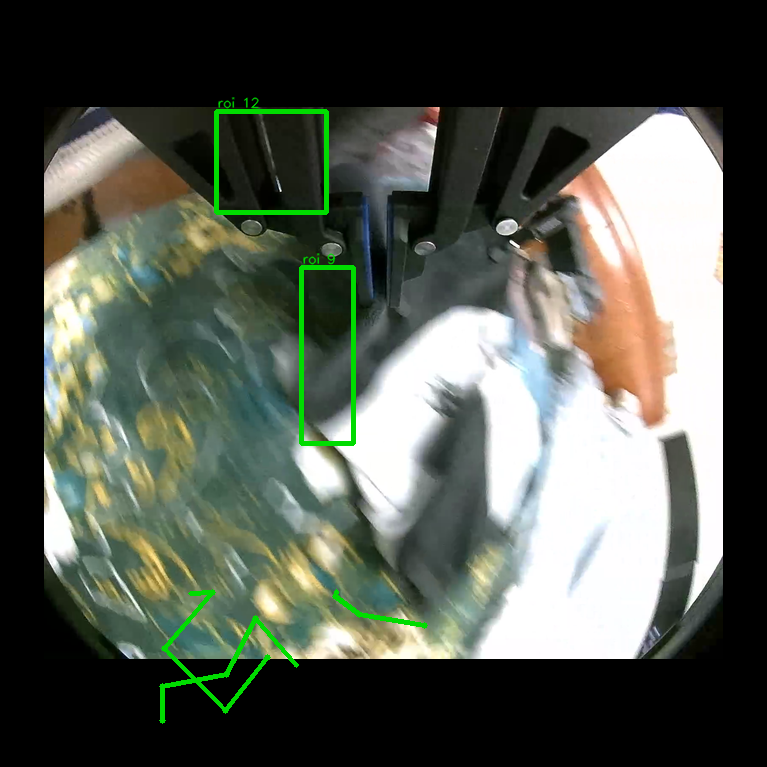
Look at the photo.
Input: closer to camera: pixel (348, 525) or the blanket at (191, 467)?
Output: The blanket at (191, 467).
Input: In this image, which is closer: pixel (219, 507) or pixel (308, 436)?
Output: Pixel (219, 507).
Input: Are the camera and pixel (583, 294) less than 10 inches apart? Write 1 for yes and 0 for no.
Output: 0
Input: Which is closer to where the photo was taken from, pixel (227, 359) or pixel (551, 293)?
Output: Pixel (227, 359).
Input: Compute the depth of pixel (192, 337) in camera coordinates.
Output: Roughly 6.1 inches.
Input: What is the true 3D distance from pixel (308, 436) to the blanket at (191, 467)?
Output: Roughly 3.7 inches.
